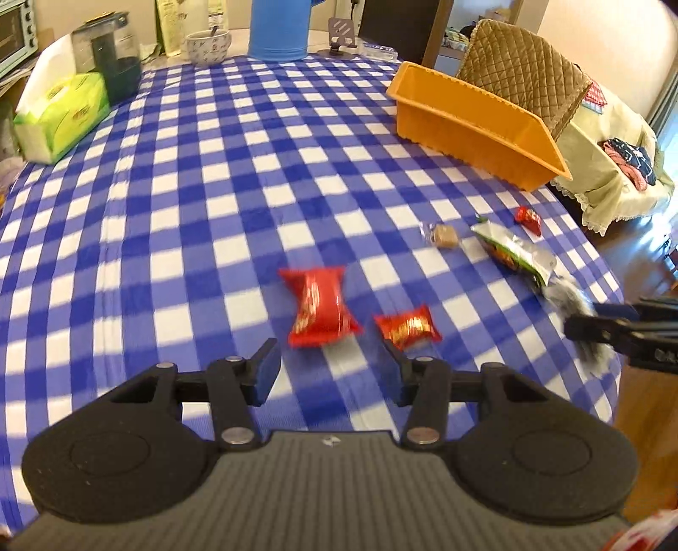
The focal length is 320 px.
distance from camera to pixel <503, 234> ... 0.283 m
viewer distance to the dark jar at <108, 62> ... 0.338 m
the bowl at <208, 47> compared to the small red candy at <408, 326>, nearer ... the small red candy
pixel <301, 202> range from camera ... 0.296 m
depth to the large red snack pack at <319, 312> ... 0.201 m
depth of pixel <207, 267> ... 0.241 m
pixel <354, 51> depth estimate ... 0.634 m
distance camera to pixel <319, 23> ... 1.062 m
